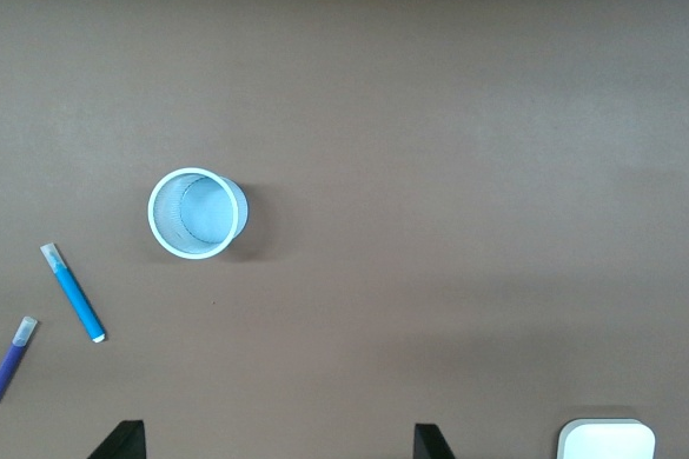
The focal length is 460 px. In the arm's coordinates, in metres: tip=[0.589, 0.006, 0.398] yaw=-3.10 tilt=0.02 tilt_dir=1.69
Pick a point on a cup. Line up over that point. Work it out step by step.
Cup: pixel (198, 208)
Where the gripper would land: (302, 273)
Error right in the image ~ -0.123 m
Error up in the image ~ 0.080 m
Image right, in the arm's axes = (cos(yaw), sin(yaw)) = (cos(-3.10), sin(-3.10)) = (-0.999, -0.042)
Image up, in the arm's axes = (-sin(yaw), cos(yaw)) = (0.042, -0.999)
Move = error right * image right + error up * image up = -0.123 * (-0.999, -0.042) + 0.080 * (0.042, -0.999) = (0.126, -0.075) m
Goal = tip + move = (0.589, 0.006) + (0.126, -0.075) = (0.715, -0.069) m
Distance to move = sqrt(0.126**2 + (-0.075)**2) = 0.147 m
Lined up to begin with (within 0.02 m)? 0.147 >= 0.02, so no
